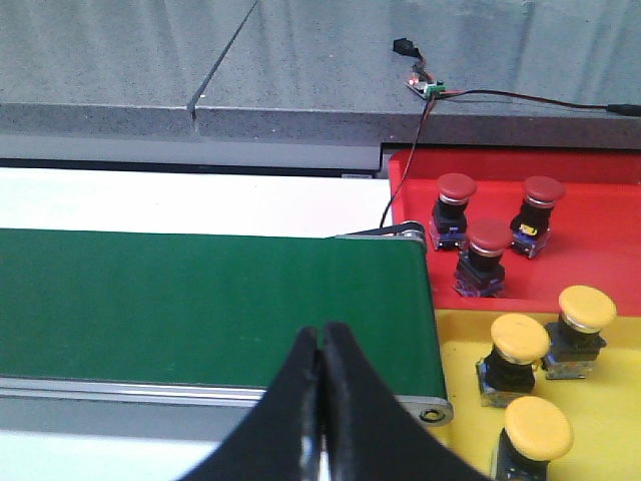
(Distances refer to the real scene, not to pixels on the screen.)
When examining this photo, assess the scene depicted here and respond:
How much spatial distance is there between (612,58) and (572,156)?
0.193m

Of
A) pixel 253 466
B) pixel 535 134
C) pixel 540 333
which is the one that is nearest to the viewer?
pixel 253 466

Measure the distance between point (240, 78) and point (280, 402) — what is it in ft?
1.935

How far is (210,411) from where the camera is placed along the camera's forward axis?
0.358m

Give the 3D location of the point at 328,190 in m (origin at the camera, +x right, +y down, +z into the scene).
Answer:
(0.013, -0.047, 0.600)

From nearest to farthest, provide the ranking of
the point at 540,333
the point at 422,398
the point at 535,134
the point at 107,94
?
the point at 422,398, the point at 540,333, the point at 535,134, the point at 107,94

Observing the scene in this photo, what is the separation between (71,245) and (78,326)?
0.096 meters

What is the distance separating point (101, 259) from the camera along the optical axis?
411 mm

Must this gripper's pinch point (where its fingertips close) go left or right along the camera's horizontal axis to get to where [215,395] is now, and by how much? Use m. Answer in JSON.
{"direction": "left", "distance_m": 0.069}

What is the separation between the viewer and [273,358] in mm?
336

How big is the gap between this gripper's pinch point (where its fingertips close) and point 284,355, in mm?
229

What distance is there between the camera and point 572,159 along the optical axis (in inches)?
22.76

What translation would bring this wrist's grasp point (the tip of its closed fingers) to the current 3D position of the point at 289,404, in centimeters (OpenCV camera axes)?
(-0.7, -0.3, -3.6)

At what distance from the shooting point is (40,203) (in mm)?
589

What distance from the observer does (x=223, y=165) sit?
0.633m

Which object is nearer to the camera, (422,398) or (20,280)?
(422,398)

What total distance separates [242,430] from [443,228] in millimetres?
442

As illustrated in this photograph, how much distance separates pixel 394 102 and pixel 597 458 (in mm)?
393

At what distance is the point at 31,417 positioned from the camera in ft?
1.259

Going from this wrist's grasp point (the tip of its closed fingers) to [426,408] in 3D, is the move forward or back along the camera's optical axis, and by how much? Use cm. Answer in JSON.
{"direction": "forward", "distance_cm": 19.4}

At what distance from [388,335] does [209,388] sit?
4.96 inches

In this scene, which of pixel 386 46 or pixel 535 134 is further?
pixel 386 46

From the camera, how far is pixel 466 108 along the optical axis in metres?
0.553

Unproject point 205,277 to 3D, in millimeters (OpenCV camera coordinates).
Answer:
(-89, 38, 394)

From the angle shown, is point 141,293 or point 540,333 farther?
point 141,293

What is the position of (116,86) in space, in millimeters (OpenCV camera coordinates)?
(-245, -174, 607)

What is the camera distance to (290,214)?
1.859 ft
